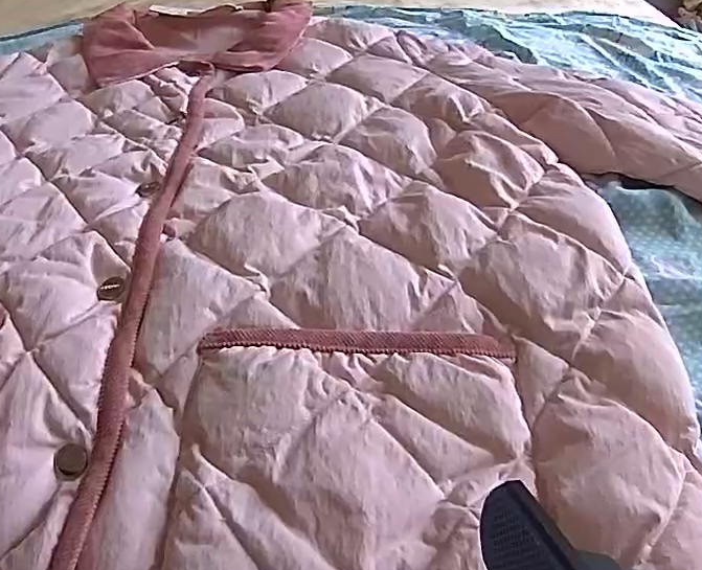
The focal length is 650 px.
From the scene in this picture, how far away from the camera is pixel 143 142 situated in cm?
43.9

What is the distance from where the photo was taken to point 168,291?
11.96 inches

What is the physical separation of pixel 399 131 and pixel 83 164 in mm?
218

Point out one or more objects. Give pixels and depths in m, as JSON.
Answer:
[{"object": "pink quilted coat", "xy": [248, 292], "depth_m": 0.306}]

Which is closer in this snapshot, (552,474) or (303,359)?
(552,474)

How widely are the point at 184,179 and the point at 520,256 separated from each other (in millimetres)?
207

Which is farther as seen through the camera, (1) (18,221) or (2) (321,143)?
(2) (321,143)

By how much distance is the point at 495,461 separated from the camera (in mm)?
247

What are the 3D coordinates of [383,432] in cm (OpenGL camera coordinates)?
(1.4, -5.8, -25.2)

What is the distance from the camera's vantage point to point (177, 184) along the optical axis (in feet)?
1.255

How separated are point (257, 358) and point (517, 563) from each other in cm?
18.9

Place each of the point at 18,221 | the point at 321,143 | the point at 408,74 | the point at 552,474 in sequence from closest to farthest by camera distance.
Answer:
1. the point at 552,474
2. the point at 18,221
3. the point at 321,143
4. the point at 408,74

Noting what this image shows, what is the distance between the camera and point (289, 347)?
0.281 metres

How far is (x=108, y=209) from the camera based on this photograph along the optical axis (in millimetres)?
362

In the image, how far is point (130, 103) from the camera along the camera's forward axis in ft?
1.614

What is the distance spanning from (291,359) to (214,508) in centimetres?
7.5

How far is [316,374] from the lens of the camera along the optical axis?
26.9cm

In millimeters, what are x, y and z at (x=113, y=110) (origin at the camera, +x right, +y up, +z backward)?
(-189, 145, -486)
